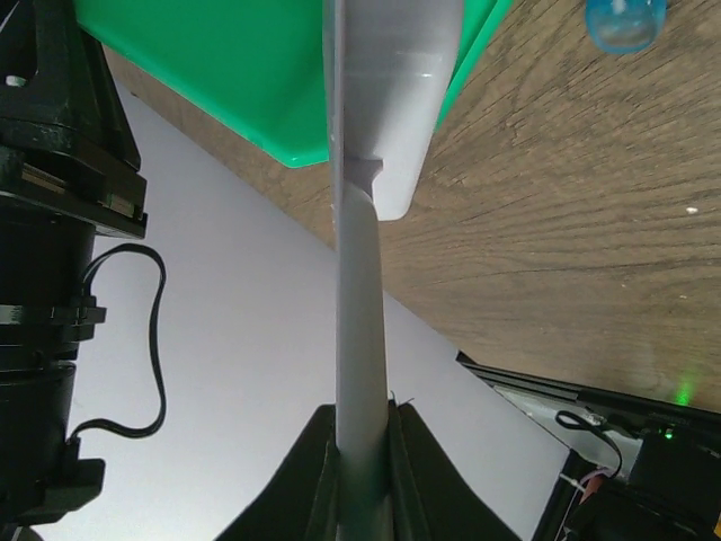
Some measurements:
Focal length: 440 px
**I'd like to know which is nearer the camera: the point at [407, 134] or the point at [455, 369].
[A] the point at [407, 134]
[B] the point at [455, 369]**
[A]

**between the point at [356, 334] and the point at [236, 201] which is further from camera
[A] the point at [236, 201]
[B] the point at [356, 334]**
[A]

**The point at [455, 369] from the point at [407, 134], distance?
[A] 603mm
[B] 420mm
[C] 865mm**
[A]

**Could you work out the distance between the point at [142, 493] and the point at [236, 201]?
[A] 54mm
[B] 100mm
[C] 350mm
[D] 188mm**
[C]

**Which is nearer in depth, the point at [578, 472] or the point at [143, 514]?
[A] the point at [143, 514]
[B] the point at [578, 472]**
[A]

